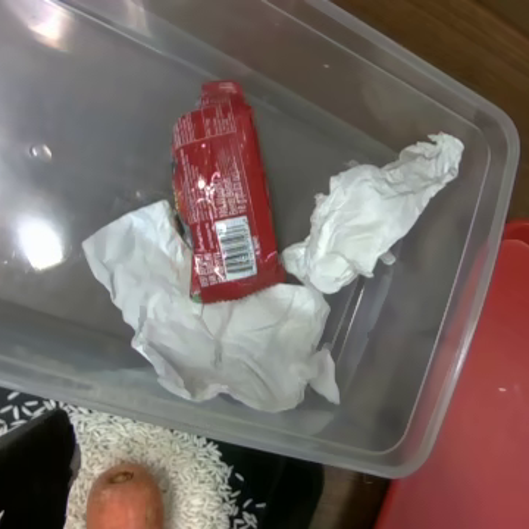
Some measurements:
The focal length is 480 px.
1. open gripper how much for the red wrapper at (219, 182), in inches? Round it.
2 in
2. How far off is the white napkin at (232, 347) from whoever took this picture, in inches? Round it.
10 in
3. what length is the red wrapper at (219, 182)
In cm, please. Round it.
11 cm
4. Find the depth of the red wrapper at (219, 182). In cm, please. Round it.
25 cm
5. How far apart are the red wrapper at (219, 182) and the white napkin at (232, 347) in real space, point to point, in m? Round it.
0.09 m
